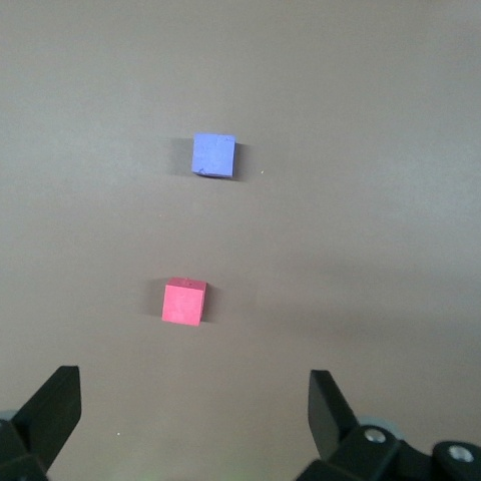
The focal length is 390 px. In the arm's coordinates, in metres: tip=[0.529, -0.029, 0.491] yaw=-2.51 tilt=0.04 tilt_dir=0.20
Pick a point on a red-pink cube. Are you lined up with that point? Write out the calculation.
Red-pink cube: pixel (183, 293)
Going straight down, the gripper lands at: (224, 260)
Offset right in the picture ≈ -0.063 m
Offset up in the picture ≈ -0.044 m
Picture right, in the arm's axes = (cos(yaw), sin(yaw)) = (cos(-2.51), sin(-2.51)) = (-0.807, -0.590)
Picture up, in the arm's axes = (-sin(yaw), cos(yaw)) = (0.590, -0.807)
Move = offset right * picture right + offset up * picture up = -0.063 * (-0.807, -0.590) + (-0.044) * (0.590, -0.807) = (0.025, 0.073) m
Target = tip + move = (0.529, -0.029) + (0.025, 0.073) = (0.554, 0.044) m
Length of the move = sqrt(0.025^2 + 0.073^2) = 0.077 m
Lined up (within 0.02 m)? 0.077 >= 0.02, so no
